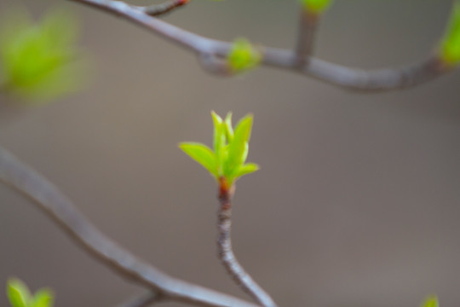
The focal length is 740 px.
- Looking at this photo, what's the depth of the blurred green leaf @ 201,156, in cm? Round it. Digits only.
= 23
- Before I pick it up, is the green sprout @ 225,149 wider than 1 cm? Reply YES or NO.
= YES
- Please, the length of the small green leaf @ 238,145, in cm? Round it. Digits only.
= 2
